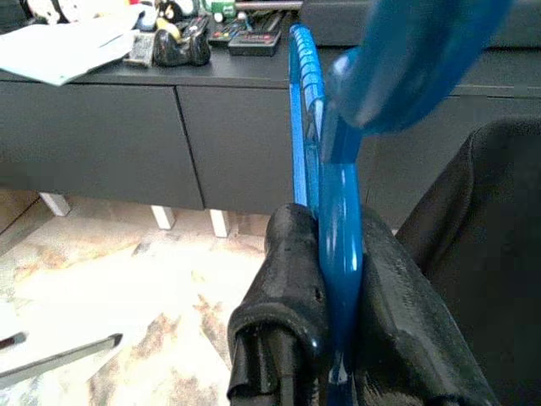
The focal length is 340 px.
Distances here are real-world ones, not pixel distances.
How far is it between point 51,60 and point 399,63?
2.698 feet

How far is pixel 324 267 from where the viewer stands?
0.065m

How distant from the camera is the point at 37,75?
0.687m

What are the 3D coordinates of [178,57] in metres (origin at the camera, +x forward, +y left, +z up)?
(0.671, 0.180, 0.278)

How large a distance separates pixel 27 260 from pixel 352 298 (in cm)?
129.5

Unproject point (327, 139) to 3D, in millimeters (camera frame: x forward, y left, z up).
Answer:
(63, -10, 11)

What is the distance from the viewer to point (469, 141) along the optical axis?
239mm

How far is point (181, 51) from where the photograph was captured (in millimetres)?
666

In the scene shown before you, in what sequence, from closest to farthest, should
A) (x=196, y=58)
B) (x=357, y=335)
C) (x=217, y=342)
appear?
(x=357, y=335) → (x=196, y=58) → (x=217, y=342)

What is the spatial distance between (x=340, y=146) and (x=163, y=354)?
0.911 m

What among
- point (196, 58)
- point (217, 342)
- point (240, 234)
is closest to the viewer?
point (196, 58)

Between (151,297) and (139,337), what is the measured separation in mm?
115

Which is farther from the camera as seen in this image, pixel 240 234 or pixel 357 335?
pixel 240 234

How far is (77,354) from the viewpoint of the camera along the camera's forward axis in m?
0.734

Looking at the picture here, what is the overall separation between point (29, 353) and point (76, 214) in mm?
494

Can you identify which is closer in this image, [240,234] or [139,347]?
[139,347]

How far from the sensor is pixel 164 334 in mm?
875

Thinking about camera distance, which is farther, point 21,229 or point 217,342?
point 21,229

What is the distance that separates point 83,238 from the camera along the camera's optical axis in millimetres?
1129

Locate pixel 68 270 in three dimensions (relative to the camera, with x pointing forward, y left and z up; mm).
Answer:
(1038, 615, -215)

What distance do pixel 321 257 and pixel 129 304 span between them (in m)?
0.999

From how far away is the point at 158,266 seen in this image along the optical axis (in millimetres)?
1027

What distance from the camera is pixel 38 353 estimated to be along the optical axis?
0.857 metres
